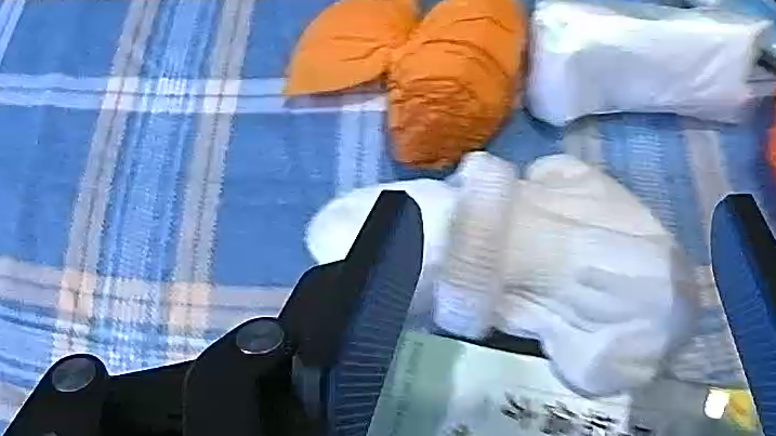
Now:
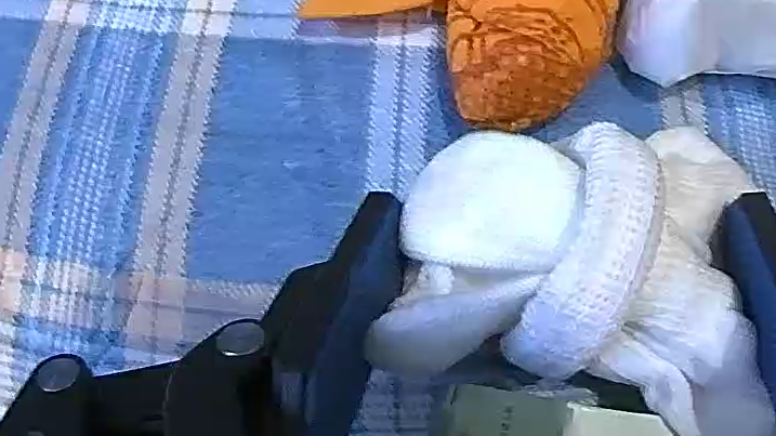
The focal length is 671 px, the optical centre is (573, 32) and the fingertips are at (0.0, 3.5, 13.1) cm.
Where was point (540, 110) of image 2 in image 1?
[452, 152]
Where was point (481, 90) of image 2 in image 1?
[406, 140]
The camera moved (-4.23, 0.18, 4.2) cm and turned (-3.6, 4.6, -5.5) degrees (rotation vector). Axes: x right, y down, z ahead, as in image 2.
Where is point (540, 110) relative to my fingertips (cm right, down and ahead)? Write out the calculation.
In image 1: (452, 152)
Lens distortion: small
Corrected for the turn = (452, 152) rotated by (3.6, -4.6, 5.5) degrees = (388, 96)
Shift in x = 388 - 540 = -152 px
Pixels from centre = 388 - 573 = -185 px
Depth = (focal length * move right - pixels from centre * move ahead) / shift = (671 * (-4.23) - (-185) * 4.2) / (-152) = (-2838.33 - (-777)) / (-152) = -2061.33 / (-152) = 13.6 cm
Right of the camera = (x - centre x) * depth / focal length = (540 - 573) * 13.6 / 671 = -0.7 cm
Down from the camera = (y - centre y) * depth / focal length = (110 - 32) * 13.6 / 671 = 1.6 cm
From the fingertips = (right, down, depth) - fingertips = (-0.7, 1.6, 13.6) - (0.0, 3.5, 13.1) = (-0.7, -1.9, 0.5) cm
Would the fingertips close on that exact spot? maybe
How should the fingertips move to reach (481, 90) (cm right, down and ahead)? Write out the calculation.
In image 1: (406, 140)
Lens distortion: small
Corrected for the turn = (406, 140) rotated by (3.6, -4.6, 5.5) degrees = (341, 80)
Shift in x = 341 - 481 = -140 px
Pixels from centre = 341 - 573 = -232 px
Depth = (focal length * move right - pixels from centre * move ahead) / shift = (671 * (-4.23) - (-232) * 4.2) / (-140) = (-2838.33 - (-974.4)) / (-140) = -1863.93 / (-140) = 13.3 cm
Right of the camera = (x - centre x) * depth / focal length = (481 - 573) * 13.3 / 671 = -1.8 cm
Down from the camera = (y - centre y) * depth / focal length = (90 - 32) * 13.3 / 671 = 1.1 cm
From the fingertips = (right, down, depth) - fingertips = (-1.8, 1.1, 13.3) - (0.0, 3.5, 13.1) = (-1.8, -2.4, 0.2) cm
Would the fingertips close on that exact spot? no
